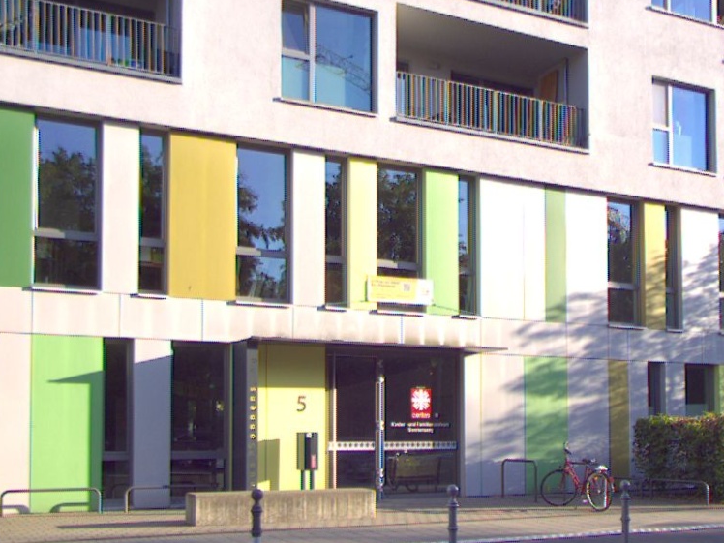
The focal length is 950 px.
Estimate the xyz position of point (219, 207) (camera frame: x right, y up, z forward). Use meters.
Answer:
(-2.66, 1.11, 18.31)

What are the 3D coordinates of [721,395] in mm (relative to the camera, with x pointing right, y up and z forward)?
(9046, -2968, 23408)

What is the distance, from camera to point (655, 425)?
20.3 metres

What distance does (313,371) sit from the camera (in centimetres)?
1867

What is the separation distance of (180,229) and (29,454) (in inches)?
185

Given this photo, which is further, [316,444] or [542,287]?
[542,287]

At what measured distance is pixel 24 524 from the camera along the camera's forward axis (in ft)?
43.6

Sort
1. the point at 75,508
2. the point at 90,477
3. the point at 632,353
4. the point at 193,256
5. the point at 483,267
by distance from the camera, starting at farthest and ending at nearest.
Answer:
1. the point at 632,353
2. the point at 483,267
3. the point at 193,256
4. the point at 90,477
5. the point at 75,508

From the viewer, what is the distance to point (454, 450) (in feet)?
65.4

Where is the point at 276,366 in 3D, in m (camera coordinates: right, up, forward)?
(-1.63, -1.77, 18.37)

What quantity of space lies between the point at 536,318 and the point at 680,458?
428cm

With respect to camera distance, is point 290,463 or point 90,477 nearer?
point 90,477

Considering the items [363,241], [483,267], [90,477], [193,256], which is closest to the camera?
[90,477]

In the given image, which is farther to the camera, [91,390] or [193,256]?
[193,256]

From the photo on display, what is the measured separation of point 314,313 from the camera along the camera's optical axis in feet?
61.9

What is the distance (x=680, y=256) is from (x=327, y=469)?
1055 cm

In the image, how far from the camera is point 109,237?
1729cm

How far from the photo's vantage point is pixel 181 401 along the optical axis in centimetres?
4135

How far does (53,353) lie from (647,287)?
1364 cm

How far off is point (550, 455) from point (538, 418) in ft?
2.81

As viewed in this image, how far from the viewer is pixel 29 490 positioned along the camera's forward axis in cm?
1613

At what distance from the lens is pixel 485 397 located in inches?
801

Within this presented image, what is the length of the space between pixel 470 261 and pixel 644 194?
5.21 meters
